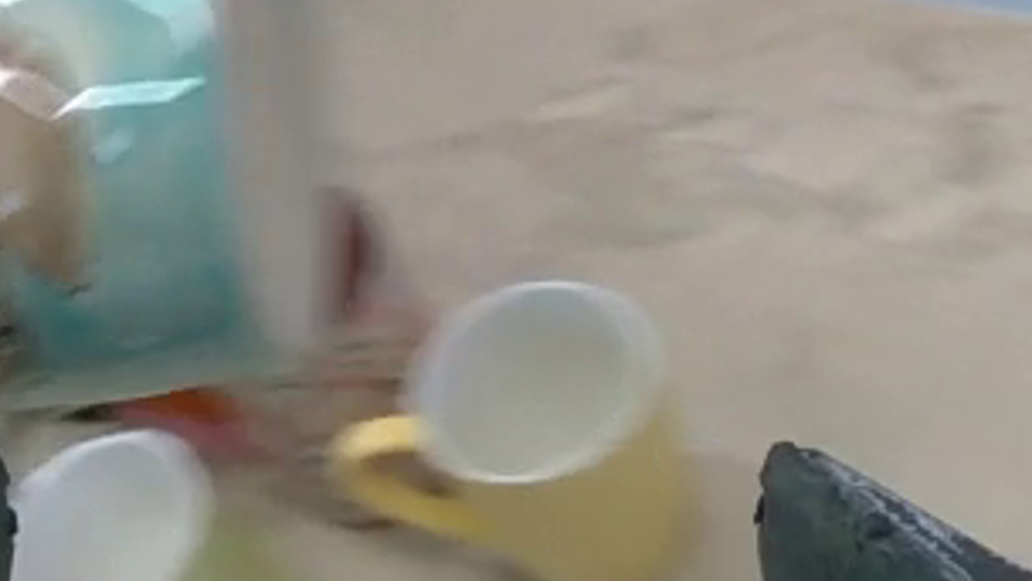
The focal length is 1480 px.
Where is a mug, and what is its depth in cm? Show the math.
Location: (534, 348)
Edges: (410, 366), (688, 485)
Size in the image = √((688 − 410)² + (485 − 366)²) = 302 px
Physical size ≈ 10.3 cm
Depth = focal length × physical size / size in the image = 1480 × 10.3 / 302 = 50.5 cm
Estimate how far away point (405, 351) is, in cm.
55.6
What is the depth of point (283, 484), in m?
0.620
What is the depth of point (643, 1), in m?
0.736
